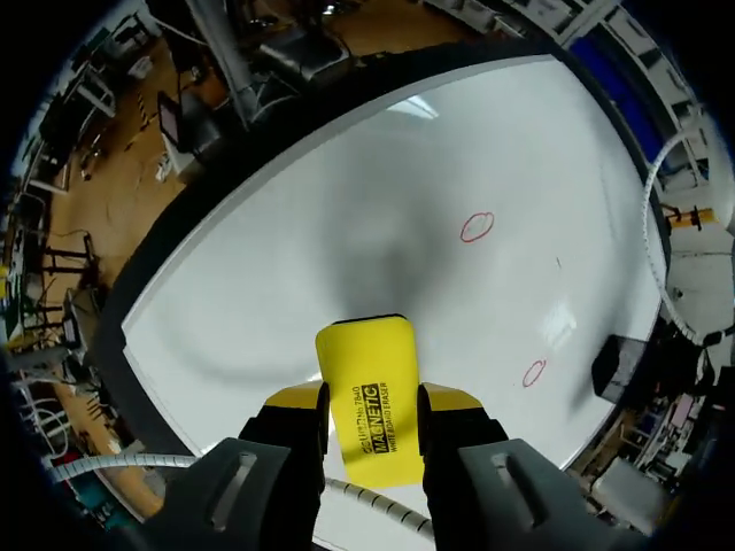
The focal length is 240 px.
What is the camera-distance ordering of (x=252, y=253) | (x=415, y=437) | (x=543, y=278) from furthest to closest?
(x=543, y=278) → (x=252, y=253) → (x=415, y=437)

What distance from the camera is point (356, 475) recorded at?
0.317ft

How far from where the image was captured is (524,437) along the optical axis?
0.655 feet

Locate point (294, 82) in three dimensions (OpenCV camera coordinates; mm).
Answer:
(-309, -780, 674)

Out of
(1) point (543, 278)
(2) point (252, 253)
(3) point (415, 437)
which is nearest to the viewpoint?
(3) point (415, 437)

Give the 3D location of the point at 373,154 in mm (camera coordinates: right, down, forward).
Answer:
(0, -108, 187)

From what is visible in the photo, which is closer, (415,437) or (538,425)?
(415,437)

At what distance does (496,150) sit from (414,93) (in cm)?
10.3

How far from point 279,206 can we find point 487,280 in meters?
0.186

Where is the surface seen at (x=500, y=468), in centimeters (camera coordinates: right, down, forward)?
(3.3, 4.9, 4.2)

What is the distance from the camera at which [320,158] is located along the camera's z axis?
183 millimetres

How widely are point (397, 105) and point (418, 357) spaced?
9.19 inches

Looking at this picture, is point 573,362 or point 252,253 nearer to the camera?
point 252,253

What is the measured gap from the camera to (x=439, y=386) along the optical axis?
0.098 metres

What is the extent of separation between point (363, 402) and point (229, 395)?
15.6cm

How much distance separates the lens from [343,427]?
99 millimetres

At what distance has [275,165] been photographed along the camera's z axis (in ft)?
0.590

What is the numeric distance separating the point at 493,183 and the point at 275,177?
19.8 cm

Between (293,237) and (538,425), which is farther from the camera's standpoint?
(538,425)

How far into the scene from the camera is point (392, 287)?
18.7 cm

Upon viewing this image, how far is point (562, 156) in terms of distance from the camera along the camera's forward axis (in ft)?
0.680

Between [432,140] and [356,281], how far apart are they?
146 millimetres

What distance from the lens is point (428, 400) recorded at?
85 millimetres
